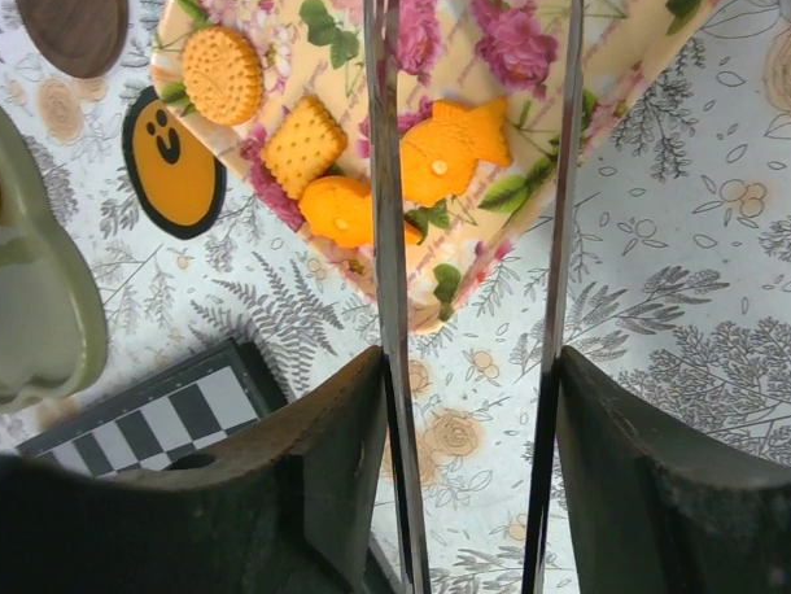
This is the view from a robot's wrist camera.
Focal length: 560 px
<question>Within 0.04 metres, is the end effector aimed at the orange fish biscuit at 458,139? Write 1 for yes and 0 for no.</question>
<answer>1</answer>
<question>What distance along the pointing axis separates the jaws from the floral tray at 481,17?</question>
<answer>About 0.153 metres</answer>
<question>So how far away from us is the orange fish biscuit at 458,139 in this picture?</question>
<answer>About 0.238 metres</answer>
